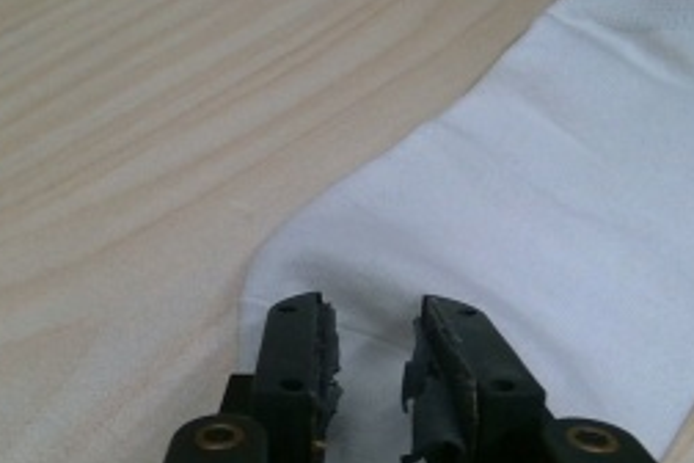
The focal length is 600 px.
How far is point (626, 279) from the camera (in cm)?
13.1
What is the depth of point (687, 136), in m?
0.15
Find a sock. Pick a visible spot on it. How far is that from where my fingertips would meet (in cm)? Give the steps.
Where the fingertips would meet: at (373, 357), depth: about 11.4 cm
Sock: at (598, 205), depth: about 14.0 cm
Ahead = object depth - fingertip depth = 14.0 - 11.4 = 2.6 cm
Right of the fingertips: about 5.5 cm
Down from the fingertips: about -3.4 cm
Straight-line distance = sqrt(ahead^2 + right^2 + down^2) = sqrt(2.6^2 + 5.5^2 + (-3.4)^2) = 7.0 cm
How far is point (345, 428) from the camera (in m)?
0.10
